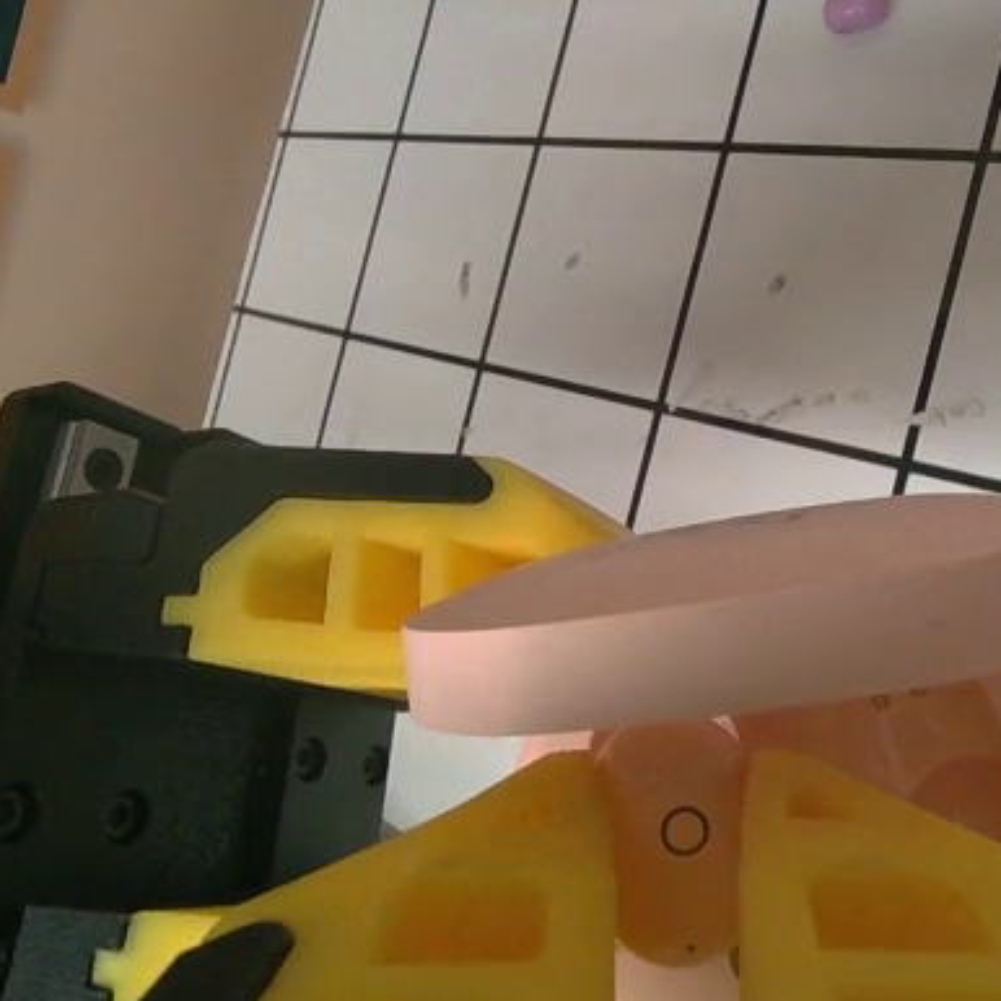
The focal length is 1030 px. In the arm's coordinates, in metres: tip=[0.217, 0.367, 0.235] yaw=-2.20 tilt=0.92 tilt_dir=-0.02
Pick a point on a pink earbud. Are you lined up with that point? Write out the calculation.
Pink earbud: at (683, 857)
Spot straight below the gripper: (678, 816)
Error right in the picture ≈ 0.002 m
Error up in the picture ≈ -0.003 m
Picture right, in the arm's axes = (cos(yaw), sin(yaw)) = (cos(-2.20), sin(-2.20)) = (-0.589, -0.808)
Picture up, in the arm's axes = (-sin(yaw), cos(yaw)) = (0.808, -0.589)
Move = error right × picture right + error up × picture up = 0.002 × (-0.589, -0.808) + (-0.003) × (0.808, -0.589) = (-0.004, 0.000) m
New position = tip + move = (0.217, 0.367) + (-0.004, 0.000) = (0.213, 0.367) m
Length of the move = √((-0.004)² + 0.000²) = 0.004 m
Lined up (within 0.02 m)? 0.004 < 0.02, so yes
